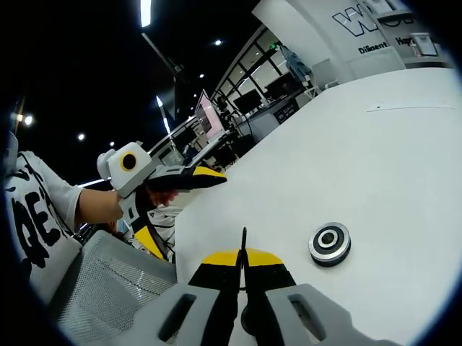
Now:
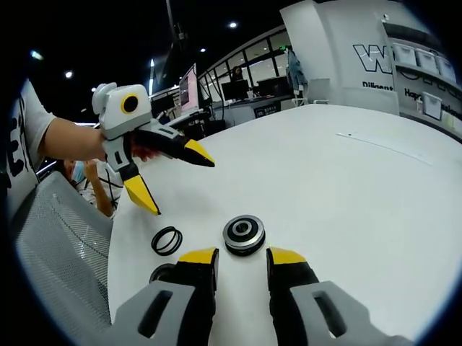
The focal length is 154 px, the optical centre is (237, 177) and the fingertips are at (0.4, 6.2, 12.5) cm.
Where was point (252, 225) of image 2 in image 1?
[338, 234]
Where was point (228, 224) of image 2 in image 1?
[312, 236]
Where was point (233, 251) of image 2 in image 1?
[321, 264]
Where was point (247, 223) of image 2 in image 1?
[333, 233]
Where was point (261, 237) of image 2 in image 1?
[348, 245]
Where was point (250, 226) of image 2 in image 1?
[336, 236]
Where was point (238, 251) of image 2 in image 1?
[326, 263]
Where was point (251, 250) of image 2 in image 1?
[339, 260]
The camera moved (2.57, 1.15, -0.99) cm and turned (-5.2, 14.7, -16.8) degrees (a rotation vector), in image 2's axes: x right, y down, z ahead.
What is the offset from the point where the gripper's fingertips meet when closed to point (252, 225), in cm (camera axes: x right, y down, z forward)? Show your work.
Match in image 1: (338, 234)
Lens distortion: too large to triangulate
Depth by eye: about 14.7 cm
Right of the camera: about 1.4 cm
Down from the camera: about 4.8 cm
From the fingertips = (right, down, depth) - fingertips = (1.4, 4.8, 14.7) - (0.4, 6.2, 12.5) = (1.0, -1.4, 2.2) cm
Between the fingers? no
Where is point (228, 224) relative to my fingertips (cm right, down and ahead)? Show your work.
Match in image 1: (312, 236)
Lens distortion: too large to triangulate
Depth by eye: about 15.7 cm
Right of the camera: about -1.0 cm
Down from the camera: about 5.0 cm
From the fingertips = (right, down, depth) - fingertips = (-1.0, 5.0, 15.7) - (0.4, 6.2, 12.5) = (-1.4, -1.2, 3.2) cm
Between the fingers? no
